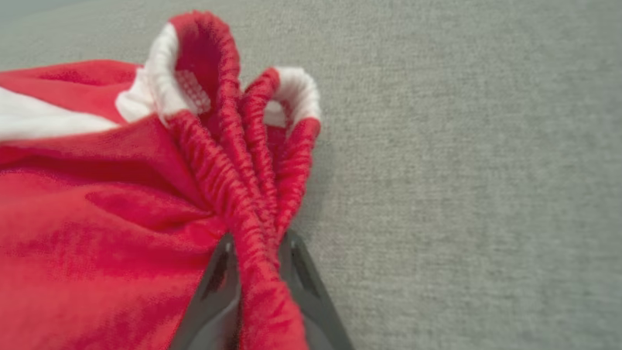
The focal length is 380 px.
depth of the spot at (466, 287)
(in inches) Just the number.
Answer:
3.6
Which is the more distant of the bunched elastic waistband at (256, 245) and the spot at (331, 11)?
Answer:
spot at (331, 11)
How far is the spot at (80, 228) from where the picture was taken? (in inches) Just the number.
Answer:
3.5
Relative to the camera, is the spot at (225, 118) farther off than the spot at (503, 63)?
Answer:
No
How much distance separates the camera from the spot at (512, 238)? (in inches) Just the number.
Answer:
3.9
